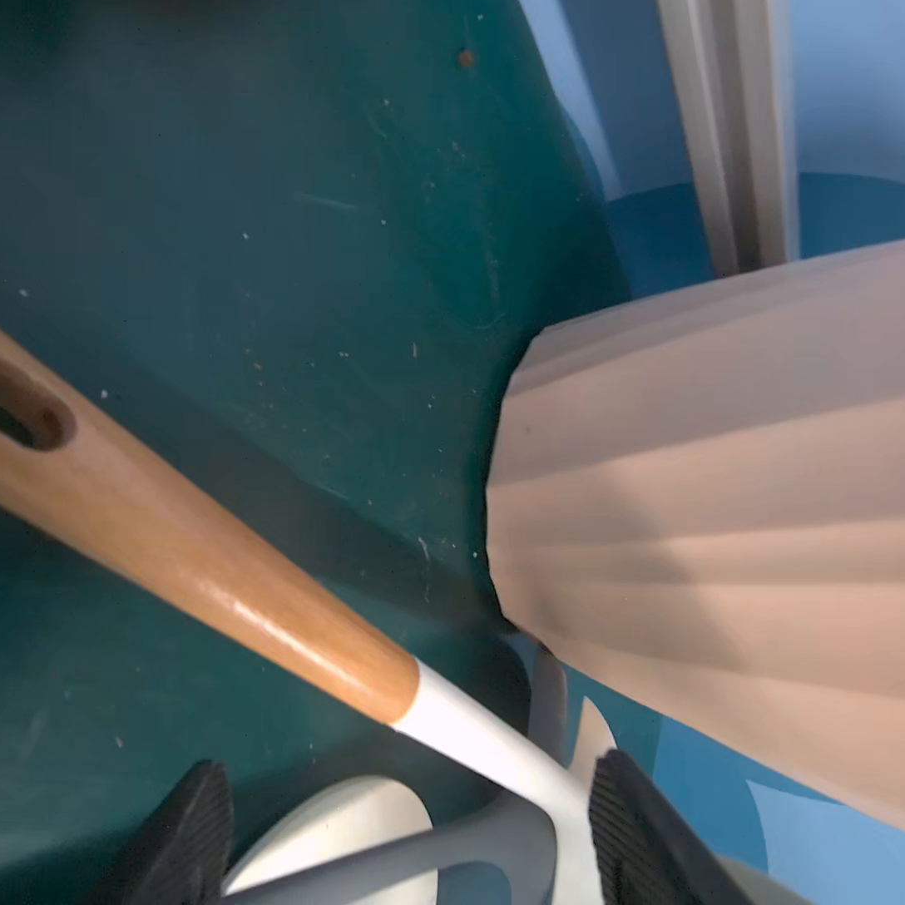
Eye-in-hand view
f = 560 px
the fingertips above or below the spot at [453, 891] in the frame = above
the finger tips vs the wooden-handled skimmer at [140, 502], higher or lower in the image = lower
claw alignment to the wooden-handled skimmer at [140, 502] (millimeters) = left: 48, up: 35
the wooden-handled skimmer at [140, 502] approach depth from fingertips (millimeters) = 22
